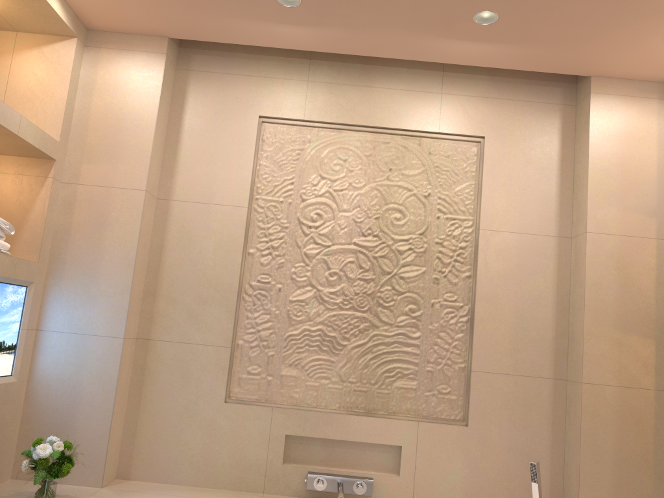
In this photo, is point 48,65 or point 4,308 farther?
point 48,65

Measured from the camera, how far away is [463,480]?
2472 mm

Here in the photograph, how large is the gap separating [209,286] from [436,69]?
4.87ft

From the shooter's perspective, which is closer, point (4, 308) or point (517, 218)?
point (4, 308)

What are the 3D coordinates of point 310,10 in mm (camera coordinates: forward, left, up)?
(2286, 86, 950)

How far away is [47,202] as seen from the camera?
242cm

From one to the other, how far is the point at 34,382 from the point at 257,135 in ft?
4.73

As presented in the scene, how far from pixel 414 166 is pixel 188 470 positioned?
1.69 metres

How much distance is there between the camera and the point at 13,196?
2.42 m

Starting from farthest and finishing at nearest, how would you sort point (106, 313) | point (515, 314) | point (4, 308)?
point (515, 314), point (106, 313), point (4, 308)

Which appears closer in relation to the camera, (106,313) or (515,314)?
(106,313)

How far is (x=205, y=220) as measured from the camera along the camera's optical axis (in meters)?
2.64

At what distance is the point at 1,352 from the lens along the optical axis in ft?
7.25

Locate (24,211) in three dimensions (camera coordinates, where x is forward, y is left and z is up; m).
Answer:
(2.41, 1.29, 0.16)

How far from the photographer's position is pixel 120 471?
2.47 metres

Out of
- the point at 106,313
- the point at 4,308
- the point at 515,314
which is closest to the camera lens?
the point at 4,308

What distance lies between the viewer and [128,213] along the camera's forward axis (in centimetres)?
249

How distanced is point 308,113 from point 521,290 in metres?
1.28

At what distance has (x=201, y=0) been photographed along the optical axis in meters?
2.30

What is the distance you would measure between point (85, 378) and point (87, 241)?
1.89ft

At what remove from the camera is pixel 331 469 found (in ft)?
8.14

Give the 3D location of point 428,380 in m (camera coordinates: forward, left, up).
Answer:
(2.56, -0.43, -0.59)

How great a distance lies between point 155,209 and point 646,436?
7.63 ft
